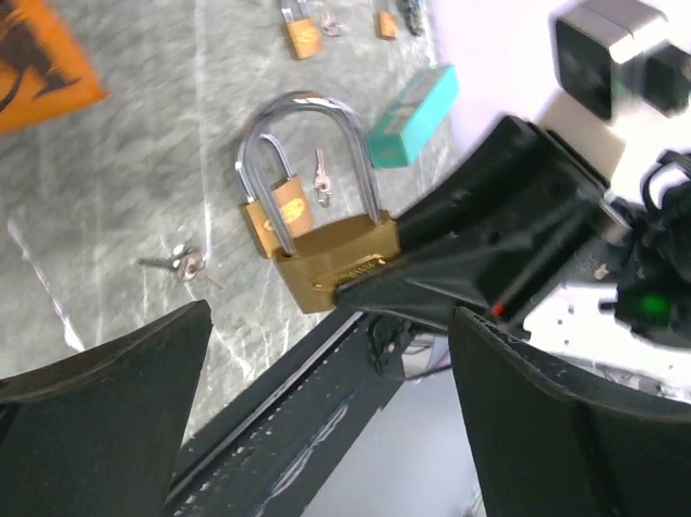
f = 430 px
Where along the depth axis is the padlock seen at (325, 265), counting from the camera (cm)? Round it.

19 centimetres

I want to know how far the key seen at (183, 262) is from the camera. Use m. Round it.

0.31 metres

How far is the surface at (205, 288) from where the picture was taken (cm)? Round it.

33 centimetres

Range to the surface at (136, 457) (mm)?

97 millimetres

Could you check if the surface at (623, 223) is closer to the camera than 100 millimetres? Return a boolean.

False

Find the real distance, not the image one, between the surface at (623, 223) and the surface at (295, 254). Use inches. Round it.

6 inches

